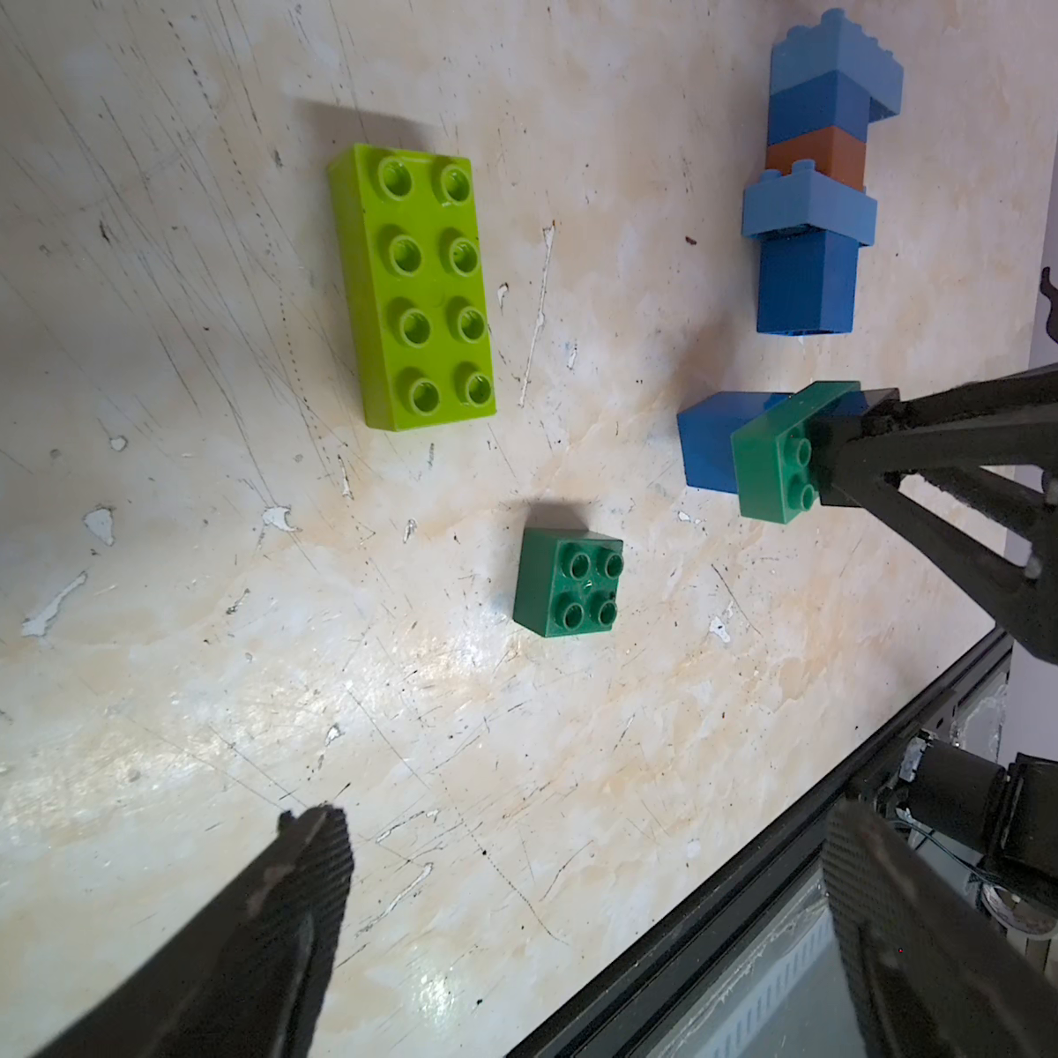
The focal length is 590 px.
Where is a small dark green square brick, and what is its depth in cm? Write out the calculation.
Pixel: (568, 583)
Endpoints: (517, 577), (617, 590)
Apparent size = sqrt((617 - 517)**2 + (590 - 577)**2) = 101 px
True size ~ 3.6 cm
Depth = focal length * true size / apparent size = 590 * 3.6 / 101 = 21.0 cm
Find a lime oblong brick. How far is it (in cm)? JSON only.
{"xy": [413, 283], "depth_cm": 14.9}
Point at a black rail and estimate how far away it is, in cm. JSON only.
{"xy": [781, 843], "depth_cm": 36.9}
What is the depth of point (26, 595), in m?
0.12
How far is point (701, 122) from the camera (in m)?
0.24
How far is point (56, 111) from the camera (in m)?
0.12
